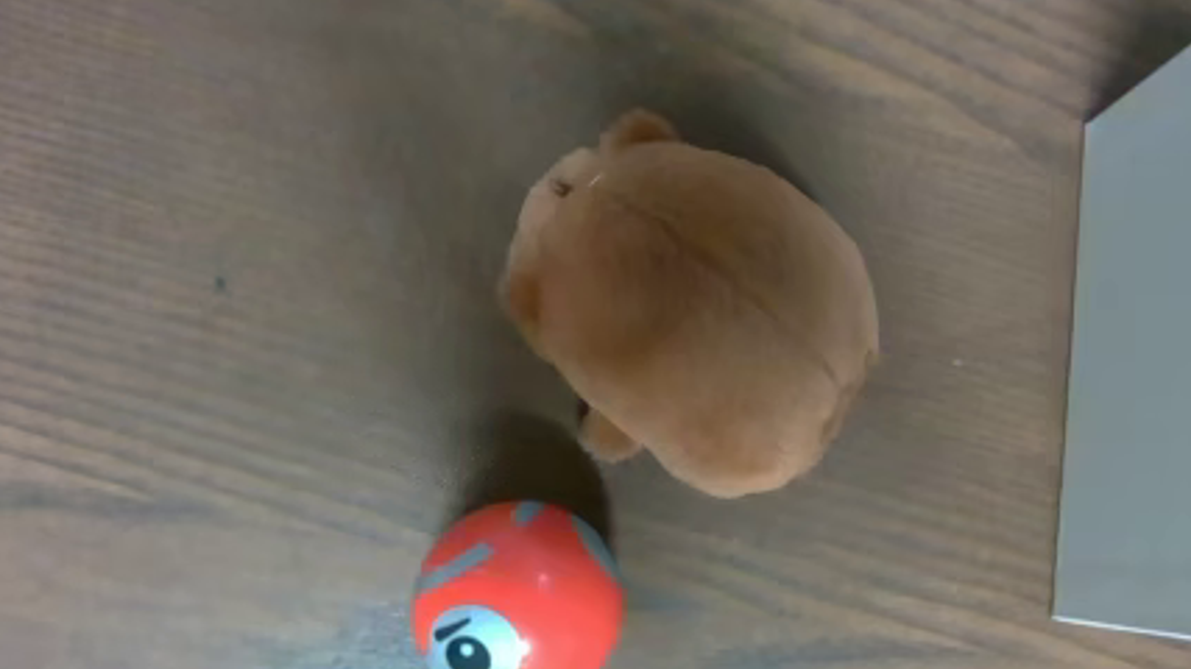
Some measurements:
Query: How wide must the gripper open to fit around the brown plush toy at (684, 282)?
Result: 102 mm
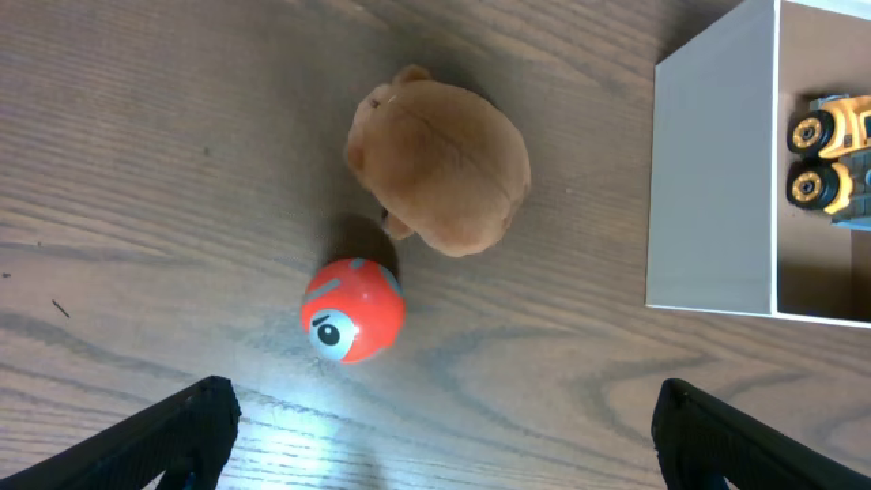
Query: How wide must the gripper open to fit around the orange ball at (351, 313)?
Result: 55 mm
